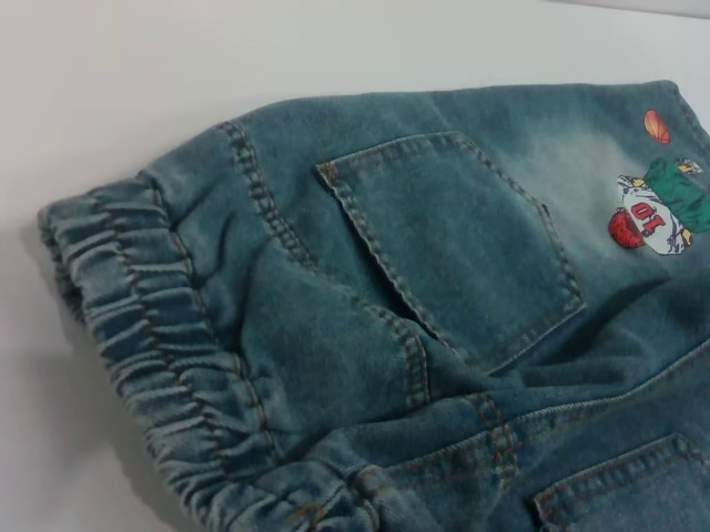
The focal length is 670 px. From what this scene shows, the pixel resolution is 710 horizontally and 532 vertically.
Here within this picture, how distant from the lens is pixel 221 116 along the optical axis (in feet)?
1.046

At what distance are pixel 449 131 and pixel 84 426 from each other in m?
0.248

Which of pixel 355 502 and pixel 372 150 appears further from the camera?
pixel 372 150

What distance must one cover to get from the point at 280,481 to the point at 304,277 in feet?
0.272

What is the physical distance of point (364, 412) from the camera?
25.4cm

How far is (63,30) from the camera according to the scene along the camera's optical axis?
29.9 cm

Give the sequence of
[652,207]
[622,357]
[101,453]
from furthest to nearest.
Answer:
[652,207] → [622,357] → [101,453]

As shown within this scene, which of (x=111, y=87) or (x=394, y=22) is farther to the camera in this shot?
(x=394, y=22)

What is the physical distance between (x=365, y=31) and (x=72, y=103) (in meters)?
0.187

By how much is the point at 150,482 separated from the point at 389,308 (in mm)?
123

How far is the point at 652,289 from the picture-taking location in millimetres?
365

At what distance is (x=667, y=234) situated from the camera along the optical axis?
1.445ft

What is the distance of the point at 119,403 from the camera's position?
0.239m

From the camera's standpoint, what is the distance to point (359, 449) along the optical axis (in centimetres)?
24.7

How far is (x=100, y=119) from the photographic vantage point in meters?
0.287

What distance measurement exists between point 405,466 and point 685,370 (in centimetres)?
16.4

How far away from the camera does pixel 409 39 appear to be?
0.422 m

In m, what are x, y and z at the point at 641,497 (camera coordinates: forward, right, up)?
(0.295, 0.127, -0.098)

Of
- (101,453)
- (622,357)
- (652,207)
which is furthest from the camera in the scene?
(652,207)

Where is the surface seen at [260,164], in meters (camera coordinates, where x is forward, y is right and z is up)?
(0.301, -0.040, 0.047)

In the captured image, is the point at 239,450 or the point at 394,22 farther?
the point at 394,22

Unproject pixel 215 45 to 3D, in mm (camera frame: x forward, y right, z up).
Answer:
(339, -66, 112)

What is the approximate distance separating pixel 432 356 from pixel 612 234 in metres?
0.199
